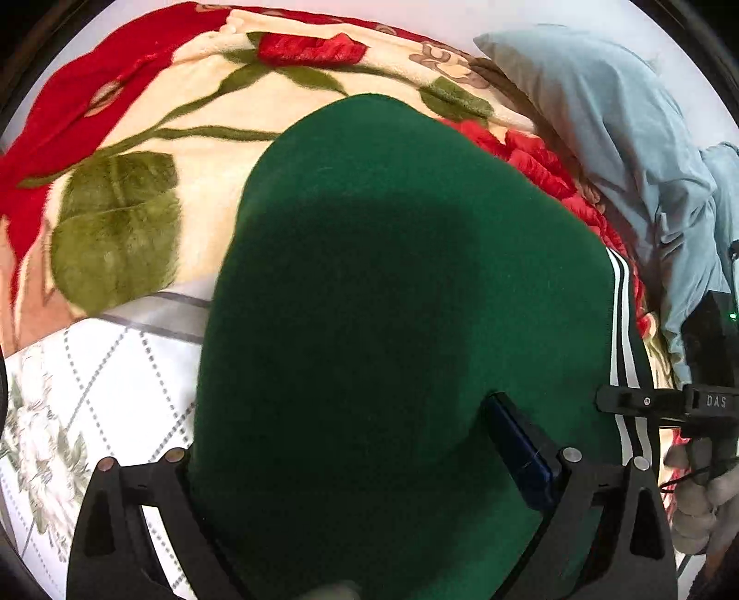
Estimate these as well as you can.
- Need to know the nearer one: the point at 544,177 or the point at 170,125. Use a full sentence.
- Out of the point at 544,177 and the point at 170,125, closest to the camera is the point at 170,125.
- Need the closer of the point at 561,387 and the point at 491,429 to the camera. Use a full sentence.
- Comparing the point at 561,387 with the point at 491,429, the nearer to the camera is the point at 491,429.
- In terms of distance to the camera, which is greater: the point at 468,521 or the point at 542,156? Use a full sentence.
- Out of the point at 468,521 and the point at 542,156, the one further from the camera is the point at 542,156.
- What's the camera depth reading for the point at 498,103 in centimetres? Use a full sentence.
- Seen from the camera, the point at 498,103 lies at a depth of 33.7cm.
